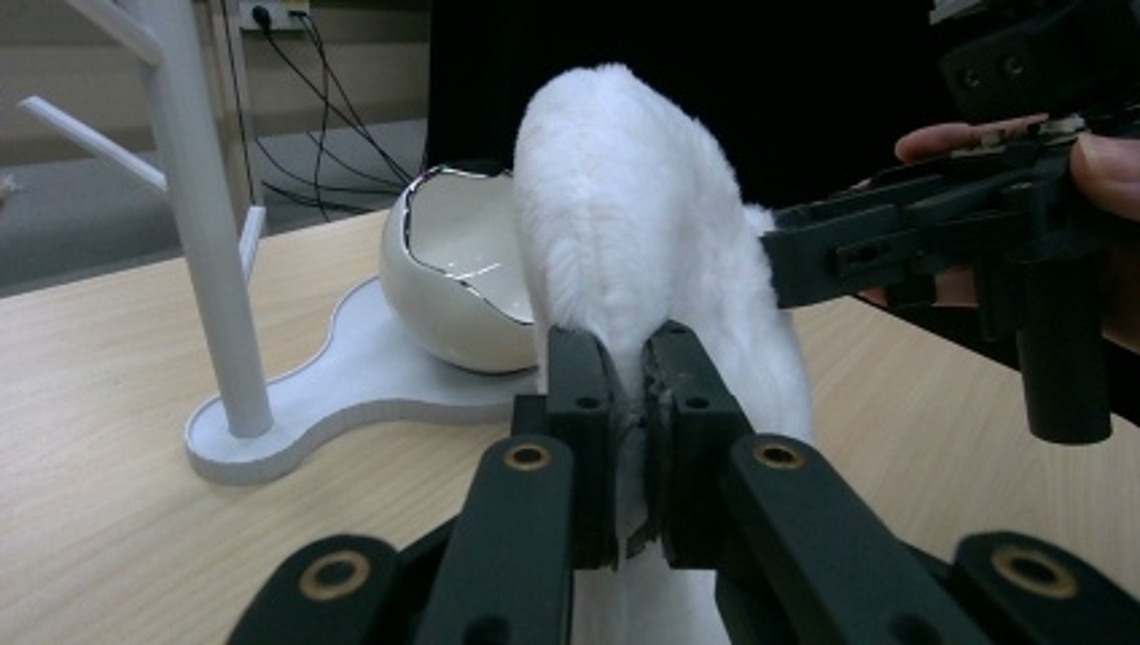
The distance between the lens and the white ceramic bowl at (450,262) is 311 millimetres.
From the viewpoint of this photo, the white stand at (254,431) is 286 millimetres away.
